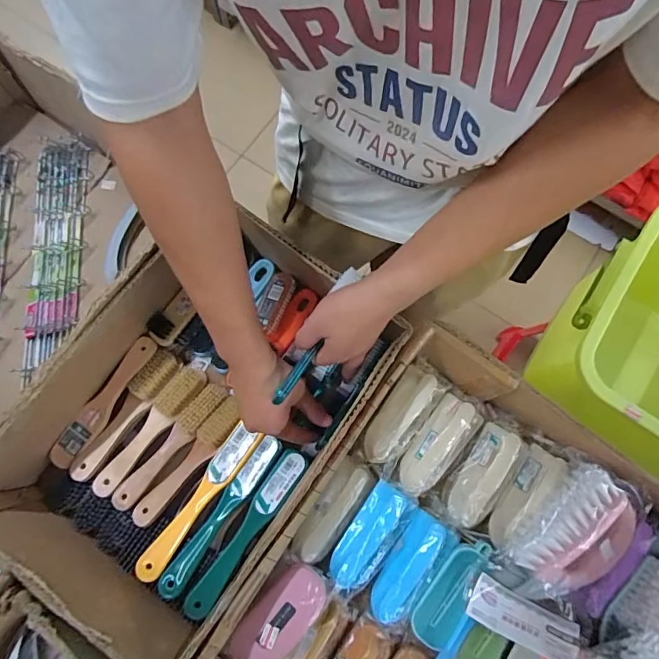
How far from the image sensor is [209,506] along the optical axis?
0.55 meters

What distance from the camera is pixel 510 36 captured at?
0.829 feet

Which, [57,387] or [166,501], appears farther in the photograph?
[166,501]

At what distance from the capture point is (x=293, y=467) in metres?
0.56

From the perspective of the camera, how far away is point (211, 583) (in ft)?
1.73

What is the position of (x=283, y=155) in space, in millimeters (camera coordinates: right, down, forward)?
(-59, -223, 560)

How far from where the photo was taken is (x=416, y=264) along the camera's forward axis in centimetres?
38.3

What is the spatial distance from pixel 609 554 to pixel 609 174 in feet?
1.33

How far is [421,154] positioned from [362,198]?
5.68 inches

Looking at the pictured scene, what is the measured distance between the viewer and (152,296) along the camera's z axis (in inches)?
21.88

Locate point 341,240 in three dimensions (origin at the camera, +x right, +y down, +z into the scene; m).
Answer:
(0.017, -0.124, 0.608)

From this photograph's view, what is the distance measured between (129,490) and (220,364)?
0.19m

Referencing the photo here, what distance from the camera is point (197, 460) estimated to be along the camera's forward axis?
568 millimetres

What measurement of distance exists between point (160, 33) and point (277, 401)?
32.7cm

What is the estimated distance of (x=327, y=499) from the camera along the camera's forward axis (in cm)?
54.6

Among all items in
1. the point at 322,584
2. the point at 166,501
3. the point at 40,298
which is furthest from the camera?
the point at 40,298

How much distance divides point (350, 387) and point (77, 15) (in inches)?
17.40

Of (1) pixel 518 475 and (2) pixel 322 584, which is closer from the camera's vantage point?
(2) pixel 322 584

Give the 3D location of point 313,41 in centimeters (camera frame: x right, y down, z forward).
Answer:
(-1.1, -20.1, 30.4)

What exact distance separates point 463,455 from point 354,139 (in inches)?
16.09

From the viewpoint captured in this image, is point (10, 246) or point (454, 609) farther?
point (10, 246)

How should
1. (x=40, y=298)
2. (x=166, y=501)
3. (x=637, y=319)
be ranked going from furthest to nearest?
1. (x=637, y=319)
2. (x=40, y=298)
3. (x=166, y=501)

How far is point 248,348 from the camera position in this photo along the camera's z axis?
459 mm
